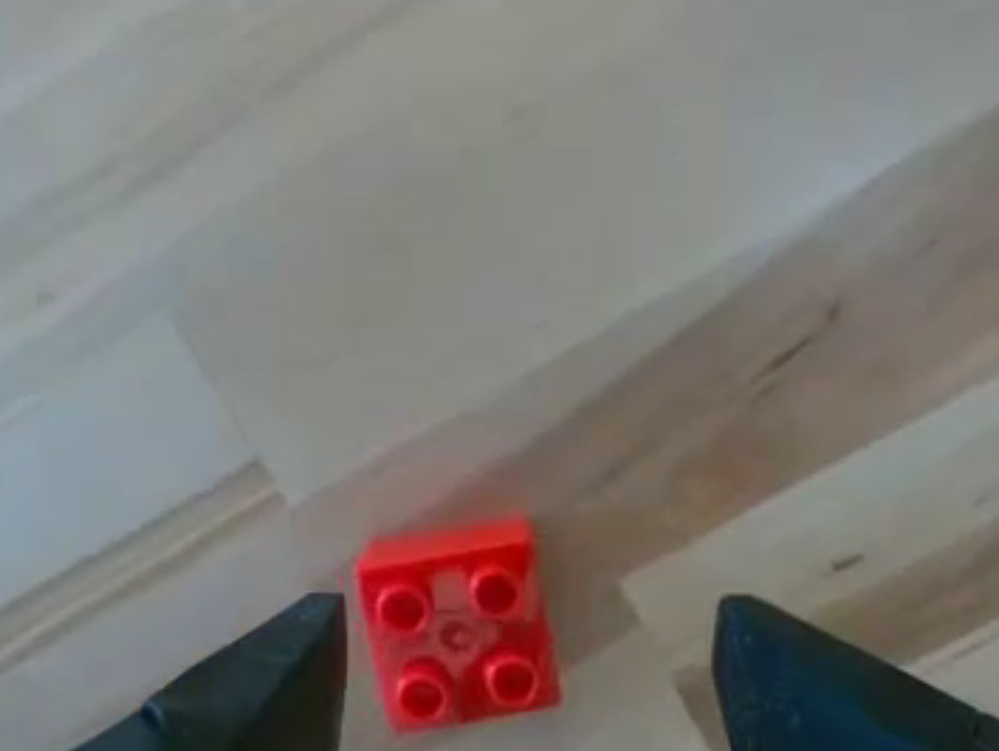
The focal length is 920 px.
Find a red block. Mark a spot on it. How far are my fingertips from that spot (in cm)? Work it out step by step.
Where the fingertips would meet: pixel (548, 643), depth ≈ 11.0 cm
Red block: pixel (458, 625), depth ≈ 16.0 cm
Forward = object depth - fingertip depth = 16.0 - 11.0 = 5.0 cm
Right of the fingertips ≈ -1.1 cm
Down from the fingertips ≈ 0.6 cm
Total distance = sqrt(forward^2 + right^2 + down^2) = sqrt(5.0^2 + (-1.1)^2 + 0.6^2) = 5.2 cm
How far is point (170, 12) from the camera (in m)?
0.157
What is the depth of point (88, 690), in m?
0.180
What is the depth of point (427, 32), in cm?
15.8
